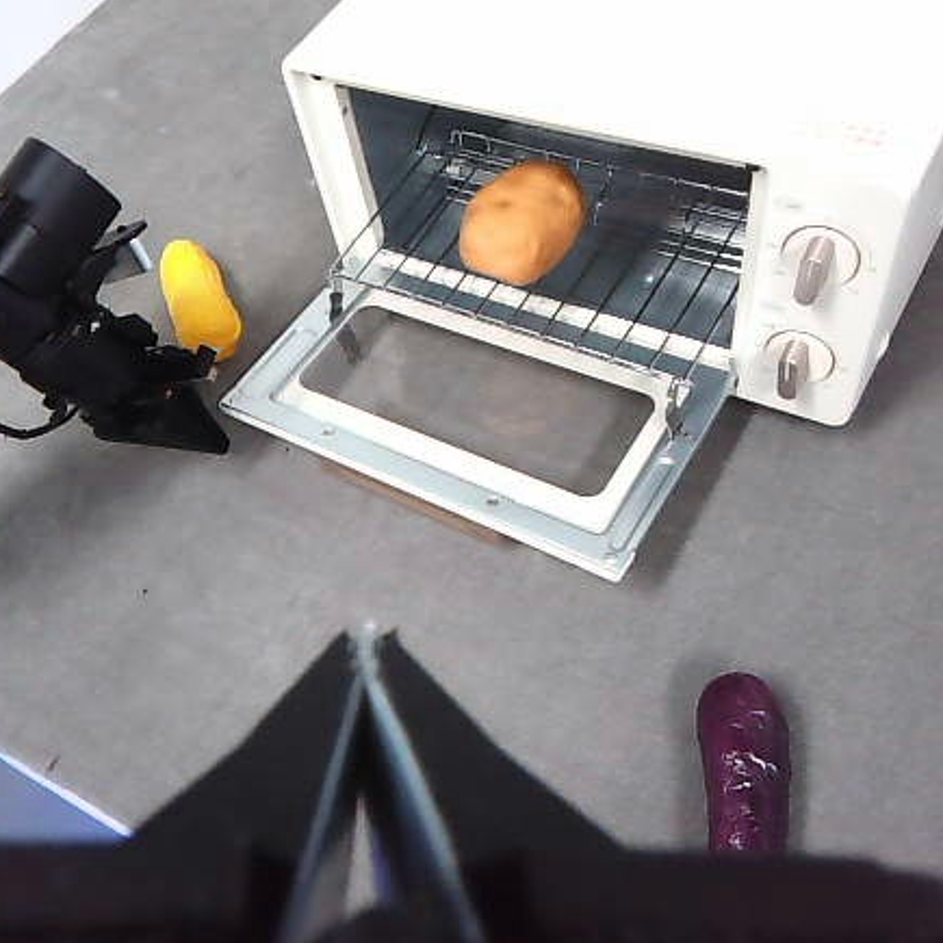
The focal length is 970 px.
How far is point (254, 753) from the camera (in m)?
0.093
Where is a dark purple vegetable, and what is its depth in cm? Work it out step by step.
Location: (742, 757)
Edges: (702, 766), (789, 761)
Apparent span = √((789 - 702)² + (766 - 761)²) = 87 px
True span ≈ 4.0 cm
Depth = focal length × true span / apparent span = 970 × 4.0 / 87 = 44.6 cm
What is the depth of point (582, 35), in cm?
55.4
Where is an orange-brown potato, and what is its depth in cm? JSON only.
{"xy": [521, 220], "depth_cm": 58.0}
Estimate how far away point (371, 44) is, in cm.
58.7
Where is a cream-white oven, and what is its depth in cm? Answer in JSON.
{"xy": [876, 144], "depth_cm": 45.8}
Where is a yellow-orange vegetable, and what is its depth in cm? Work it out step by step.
Location: (198, 295)
Edges: (167, 312), (228, 289)
Apparent span = √((228 - 167)² + (312 - 289)²) = 65 px
True span ≈ 4.9 cm
Depth = focal length × true span / apparent span = 970 × 4.9 / 65 = 73.1 cm
